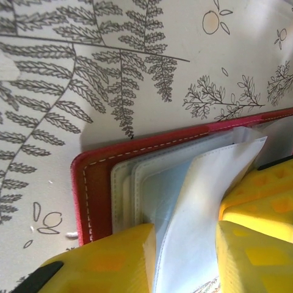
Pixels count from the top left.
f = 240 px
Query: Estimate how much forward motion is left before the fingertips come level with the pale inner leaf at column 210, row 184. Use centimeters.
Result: Measured along the approach axis, the fingertips are short of the pale inner leaf at column 210, row 184 by 2.5 centimeters.
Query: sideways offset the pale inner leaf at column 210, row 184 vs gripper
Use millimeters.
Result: The off-center distance of the pale inner leaf at column 210, row 184 from the gripper centerline is 12 millimeters right.
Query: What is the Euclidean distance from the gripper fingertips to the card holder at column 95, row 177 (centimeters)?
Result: The gap from the gripper tips to the card holder at column 95, row 177 is around 4.2 centimeters.
